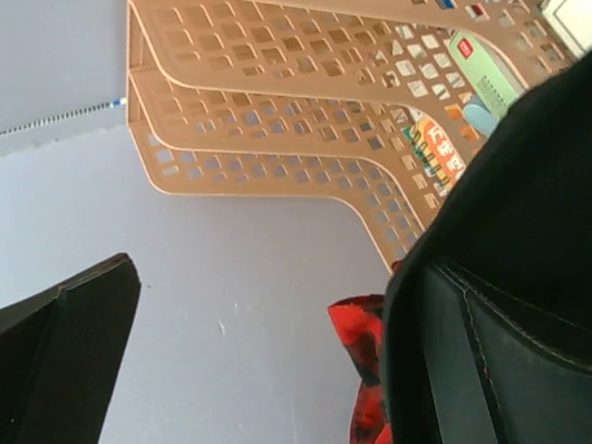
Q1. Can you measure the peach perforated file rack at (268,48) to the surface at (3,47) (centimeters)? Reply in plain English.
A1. The 3D distance between the peach perforated file rack at (268,48) and the surface at (3,47) comes to 22.5 centimeters.

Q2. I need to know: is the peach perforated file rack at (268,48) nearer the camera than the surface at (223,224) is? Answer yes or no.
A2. yes

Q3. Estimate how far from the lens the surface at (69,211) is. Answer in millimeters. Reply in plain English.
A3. Seen from the camera, the surface at (69,211) lies at a depth of 493 millimeters.

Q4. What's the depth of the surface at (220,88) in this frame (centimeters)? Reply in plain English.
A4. The surface at (220,88) is at a depth of 34.0 centimeters.

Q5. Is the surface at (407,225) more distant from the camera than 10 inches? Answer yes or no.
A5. yes

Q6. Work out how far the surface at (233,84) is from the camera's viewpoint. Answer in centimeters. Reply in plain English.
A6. Relative to the camera, the surface at (233,84) sits at a depth of 34.4 centimeters.

